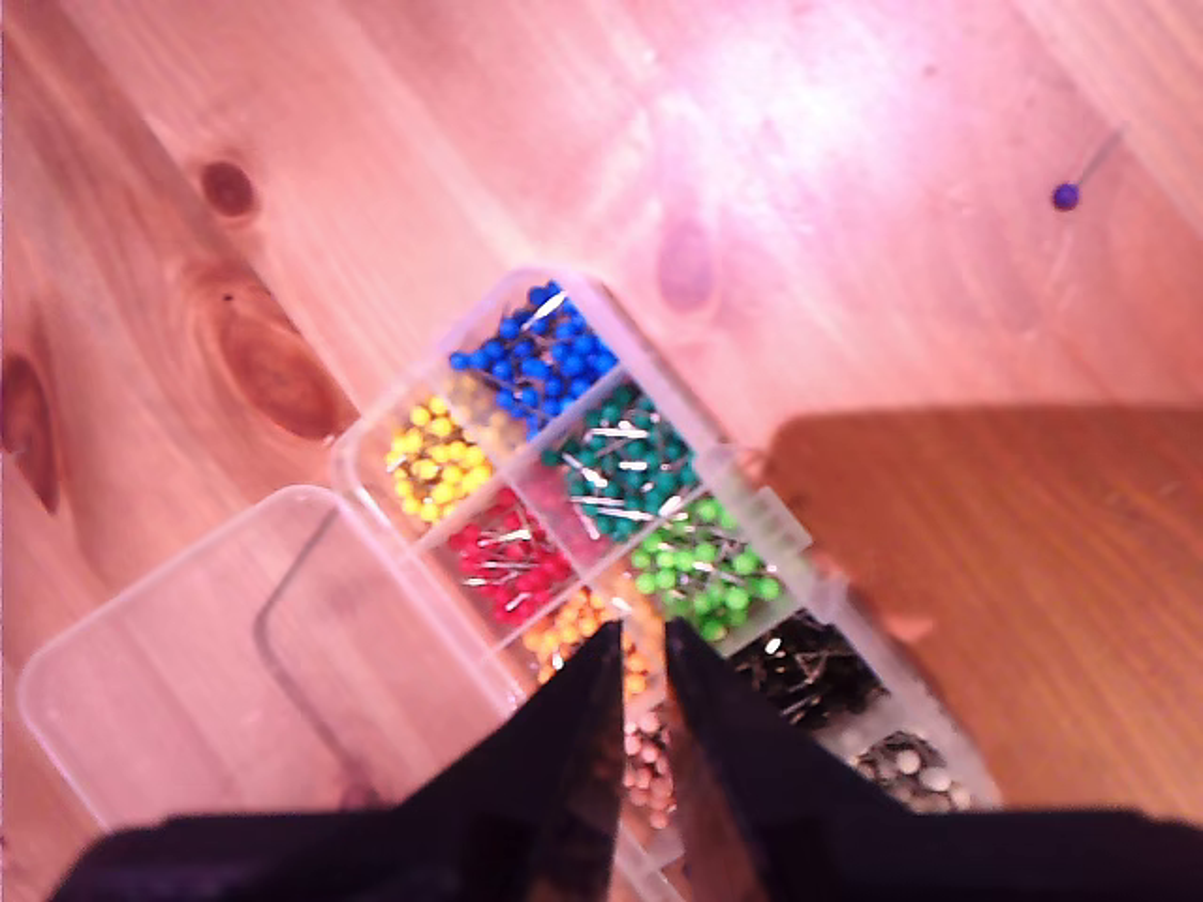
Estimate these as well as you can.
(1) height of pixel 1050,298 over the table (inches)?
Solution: 0.0
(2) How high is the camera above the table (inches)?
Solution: 6.0
